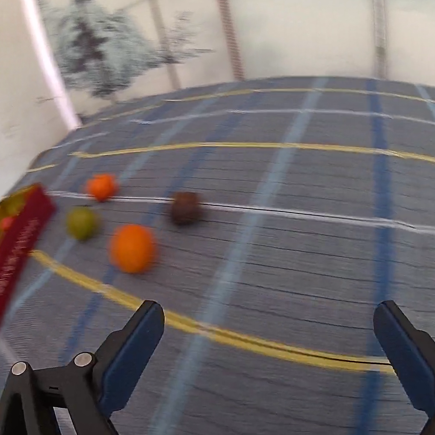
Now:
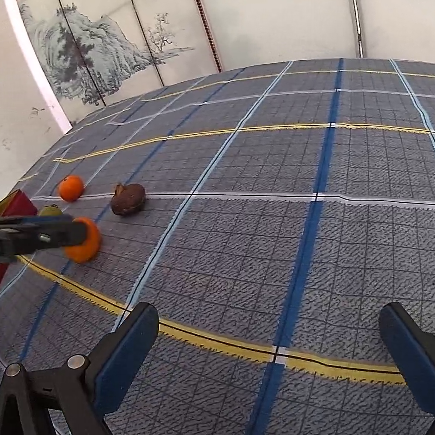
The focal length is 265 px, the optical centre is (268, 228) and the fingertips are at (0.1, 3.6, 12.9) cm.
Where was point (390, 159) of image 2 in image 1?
out of view
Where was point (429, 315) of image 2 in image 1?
out of view
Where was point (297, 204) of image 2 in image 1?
[365, 228]
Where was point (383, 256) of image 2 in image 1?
out of view
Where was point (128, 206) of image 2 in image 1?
[189, 216]
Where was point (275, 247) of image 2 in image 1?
[354, 268]
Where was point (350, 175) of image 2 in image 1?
[406, 203]
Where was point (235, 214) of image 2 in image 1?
[307, 233]
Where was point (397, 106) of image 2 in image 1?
[433, 136]
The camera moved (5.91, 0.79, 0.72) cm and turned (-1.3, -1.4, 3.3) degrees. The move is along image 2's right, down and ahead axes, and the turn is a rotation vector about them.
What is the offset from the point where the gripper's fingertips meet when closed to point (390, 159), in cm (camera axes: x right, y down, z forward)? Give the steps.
Match in image 1: out of view, so can't triangulate
Estimated depth: about 19.5 cm
Right of the camera: about 9.9 cm
Down from the camera: about -5.7 cm
From the fingertips = (right, down, depth) - fingertips = (9.9, -5.7, 19.5) - (0.1, 3.6, 12.9) = (9.8, -9.3, 6.6) cm
If I closed now, would that point be between the fingertips? no
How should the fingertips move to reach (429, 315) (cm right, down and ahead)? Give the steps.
Match in image 1: out of view, so can't triangulate
Estimated depth: about 11.0 cm
Right of the camera: about 8.1 cm
Down from the camera: about 4.4 cm
From the fingertips = (right, down, depth) - fingertips = (8.1, 4.4, 11.0) - (0.1, 3.6, 12.9) = (8.0, 0.8, -1.9) cm
If I closed now, would that point be between the fingertips? no
